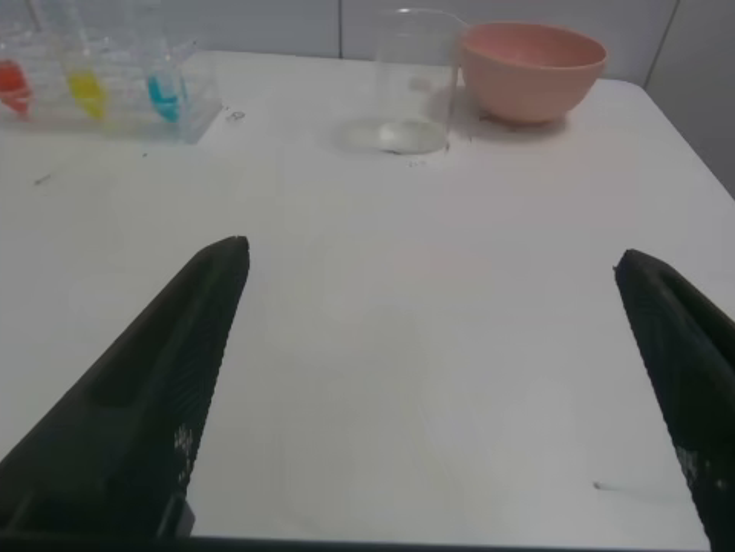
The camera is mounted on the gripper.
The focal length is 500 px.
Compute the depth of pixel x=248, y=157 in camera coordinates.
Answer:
Roughly 45.2 centimetres.
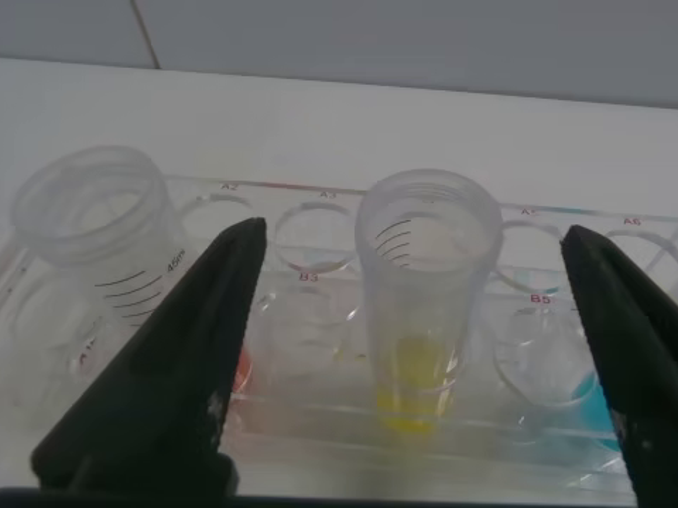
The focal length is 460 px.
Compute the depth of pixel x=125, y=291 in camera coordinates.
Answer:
Roughly 10.8 centimetres.
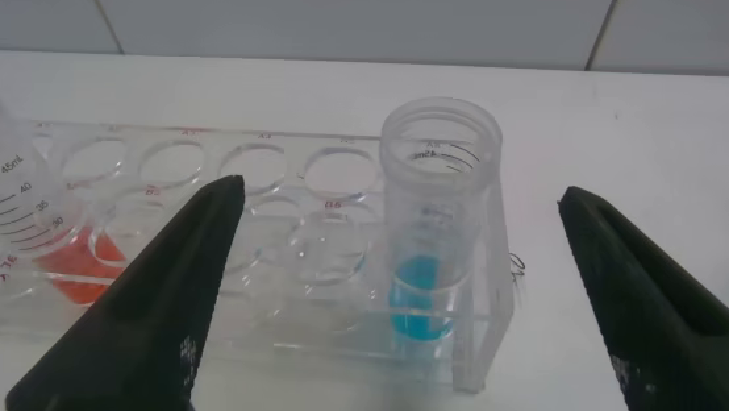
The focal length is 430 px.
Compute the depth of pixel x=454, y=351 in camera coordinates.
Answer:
Roughly 19.5 centimetres.
